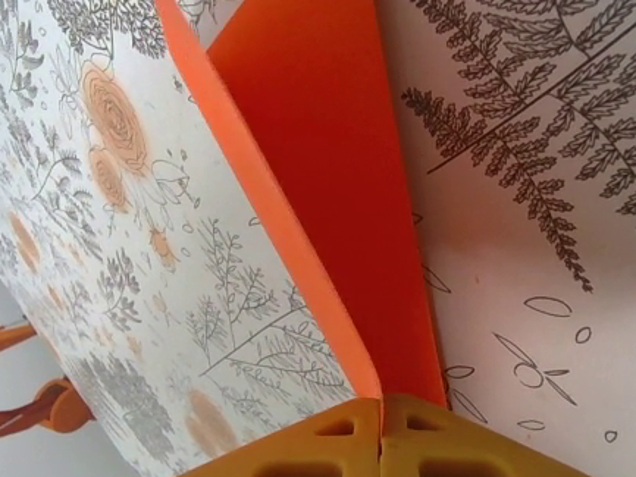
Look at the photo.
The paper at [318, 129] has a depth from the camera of 11.1 centimetres.
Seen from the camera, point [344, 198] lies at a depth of 11.5 centimetres.
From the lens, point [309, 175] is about 11.5 centimetres away.
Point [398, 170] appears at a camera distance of 11.1 centimetres.
